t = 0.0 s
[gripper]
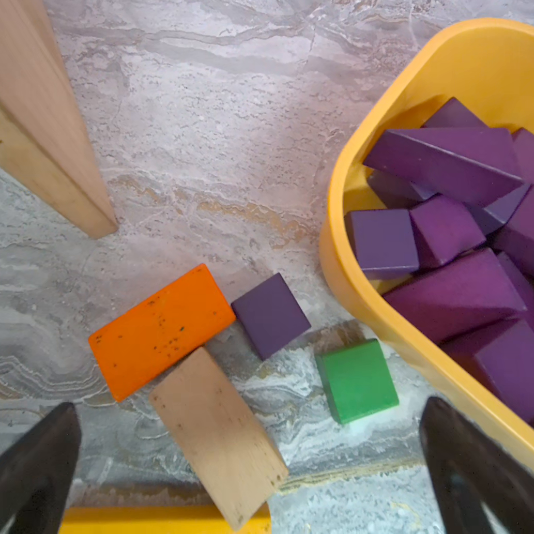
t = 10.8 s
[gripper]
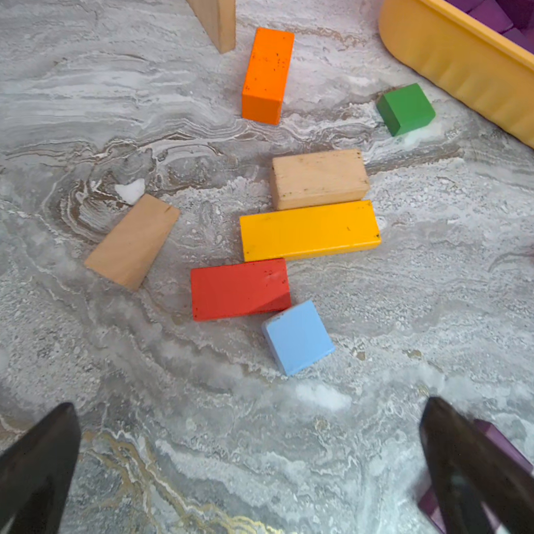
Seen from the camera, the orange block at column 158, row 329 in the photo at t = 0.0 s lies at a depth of 15.4 cm.
